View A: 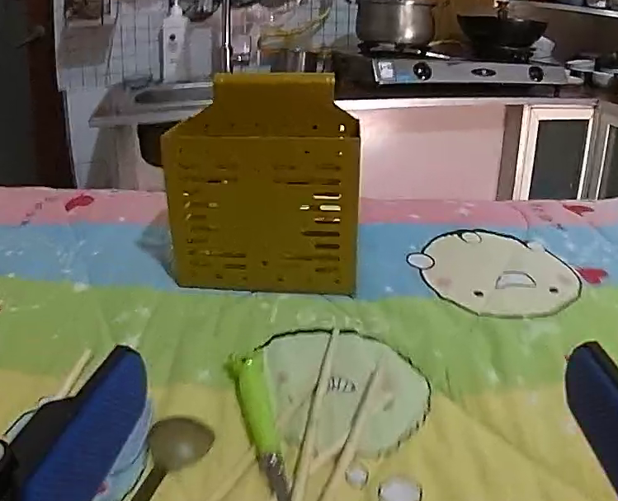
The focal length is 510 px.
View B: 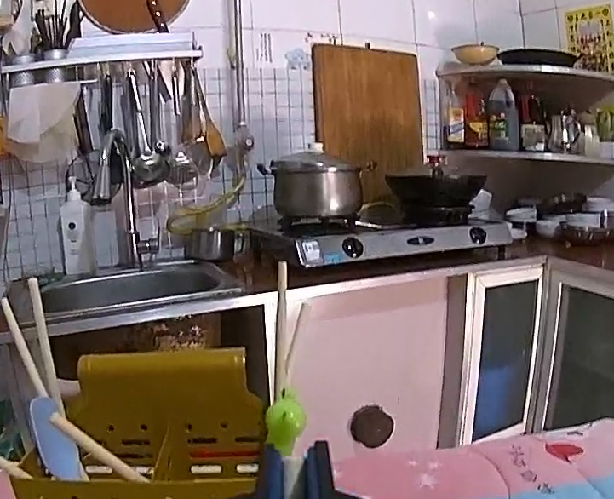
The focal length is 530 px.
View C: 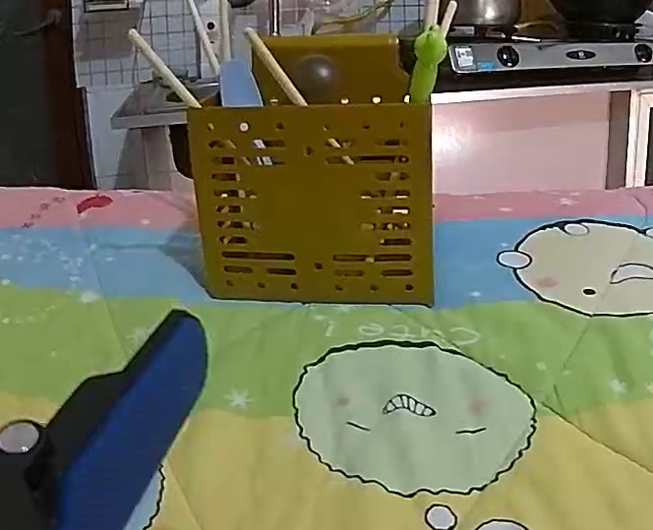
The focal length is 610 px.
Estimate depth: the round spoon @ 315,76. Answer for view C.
413 millimetres

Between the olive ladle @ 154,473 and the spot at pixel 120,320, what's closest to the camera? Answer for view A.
the olive ladle @ 154,473

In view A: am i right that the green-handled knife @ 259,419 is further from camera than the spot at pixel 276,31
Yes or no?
no

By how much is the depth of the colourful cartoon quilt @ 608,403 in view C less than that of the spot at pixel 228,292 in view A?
156 millimetres

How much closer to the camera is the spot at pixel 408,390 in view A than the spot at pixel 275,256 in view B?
1084 millimetres

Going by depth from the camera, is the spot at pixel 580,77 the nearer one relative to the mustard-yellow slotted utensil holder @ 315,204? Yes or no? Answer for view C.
no

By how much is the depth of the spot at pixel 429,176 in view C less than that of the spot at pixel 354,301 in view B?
943 millimetres

